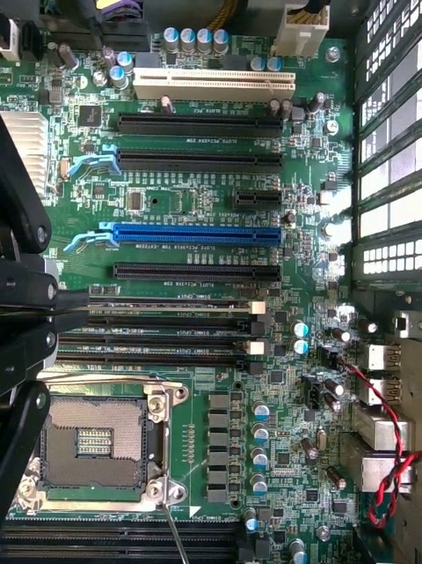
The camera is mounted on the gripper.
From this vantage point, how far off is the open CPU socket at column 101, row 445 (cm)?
Approx. 19.4 centimetres
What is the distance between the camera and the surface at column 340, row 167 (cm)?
Approx. 19.9 centimetres
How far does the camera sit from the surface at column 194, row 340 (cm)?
Approx. 19.5 centimetres
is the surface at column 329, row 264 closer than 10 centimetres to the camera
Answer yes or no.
No
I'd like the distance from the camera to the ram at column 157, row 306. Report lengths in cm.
Approx. 19.5 centimetres
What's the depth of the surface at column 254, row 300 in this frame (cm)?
Approx. 19.7 centimetres
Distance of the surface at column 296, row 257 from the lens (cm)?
Approx. 19.8 centimetres
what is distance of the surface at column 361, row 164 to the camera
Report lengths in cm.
Approx. 19.0 centimetres
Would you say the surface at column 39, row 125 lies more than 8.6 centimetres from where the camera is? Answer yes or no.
Yes
